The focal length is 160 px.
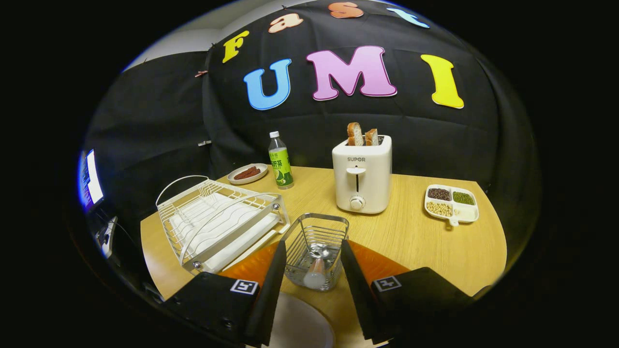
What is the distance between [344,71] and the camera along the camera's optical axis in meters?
0.476

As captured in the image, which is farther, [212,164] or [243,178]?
[212,164]

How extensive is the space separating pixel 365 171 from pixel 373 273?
0.767 feet

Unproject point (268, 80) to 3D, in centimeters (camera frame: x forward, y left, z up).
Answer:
(62.7, 23.4, 58.5)

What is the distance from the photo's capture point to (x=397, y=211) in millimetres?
335

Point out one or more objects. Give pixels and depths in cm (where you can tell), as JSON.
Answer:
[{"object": "white wire dish rack", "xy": [220, 220]}, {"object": "cream toaster", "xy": [361, 174], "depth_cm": 29.3}, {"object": "pale wood-grain table", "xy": [426, 231], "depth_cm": 24.9}, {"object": "spoon", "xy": [316, 270]}, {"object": "silvery wire-mesh basket", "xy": [316, 237]}, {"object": "small pale dish", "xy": [248, 173]}]

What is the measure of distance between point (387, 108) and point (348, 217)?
480 mm

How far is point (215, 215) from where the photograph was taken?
0.375 m

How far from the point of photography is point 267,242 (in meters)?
0.297

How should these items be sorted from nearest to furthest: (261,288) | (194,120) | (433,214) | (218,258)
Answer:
(261,288)
(218,258)
(433,214)
(194,120)

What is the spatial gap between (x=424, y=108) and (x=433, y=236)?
52.3 cm

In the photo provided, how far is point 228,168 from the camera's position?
106.0 cm

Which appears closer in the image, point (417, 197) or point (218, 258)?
point (218, 258)

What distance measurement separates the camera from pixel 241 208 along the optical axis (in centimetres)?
40.8

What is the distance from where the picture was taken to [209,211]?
1.322 feet

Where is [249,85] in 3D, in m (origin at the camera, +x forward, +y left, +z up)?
(0.686, 0.366, 0.615)

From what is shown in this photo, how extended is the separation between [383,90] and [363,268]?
2.080 feet

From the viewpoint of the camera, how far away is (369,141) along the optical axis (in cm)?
32.7
